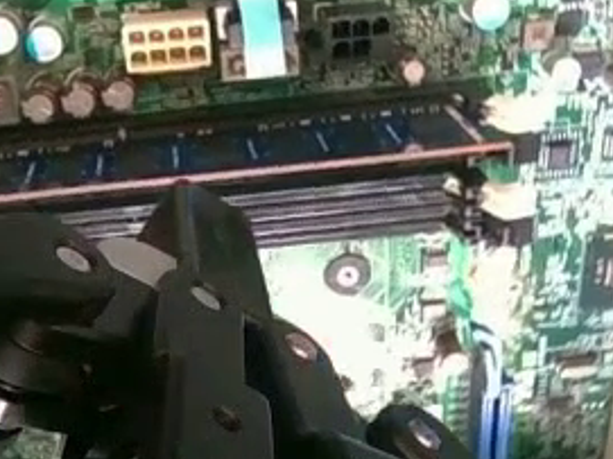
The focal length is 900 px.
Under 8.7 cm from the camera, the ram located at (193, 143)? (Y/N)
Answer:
N.
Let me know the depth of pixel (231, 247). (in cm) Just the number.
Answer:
14.4
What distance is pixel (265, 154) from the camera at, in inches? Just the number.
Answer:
7.4
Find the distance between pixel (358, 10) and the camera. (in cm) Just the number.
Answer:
20.5
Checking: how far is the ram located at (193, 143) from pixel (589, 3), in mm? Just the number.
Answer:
95
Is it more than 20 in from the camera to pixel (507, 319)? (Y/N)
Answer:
N.
